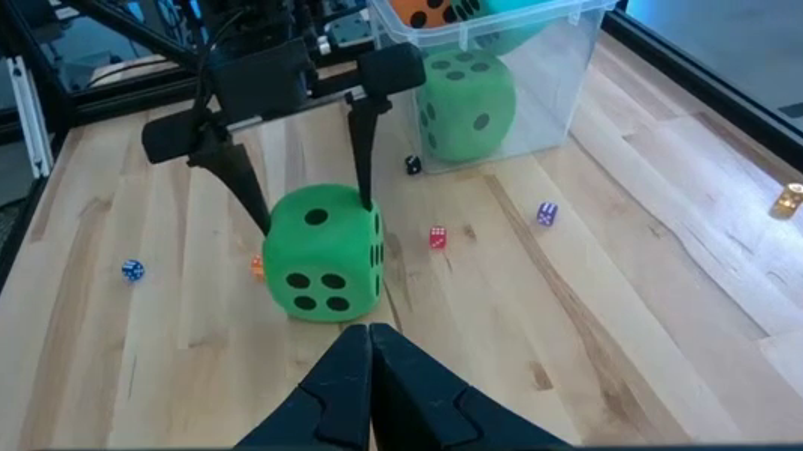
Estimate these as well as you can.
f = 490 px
Input: Should I advise someone starting from the green die at x=324, y=250 to search to the right in the image for the small blue die at x=133, y=269?
Output: No.
Input: Poking the green die at x=324, y=250 so it drifts toward the small blue die at x=133, y=269: right or left side, as the camera sees it?
Output: Right.
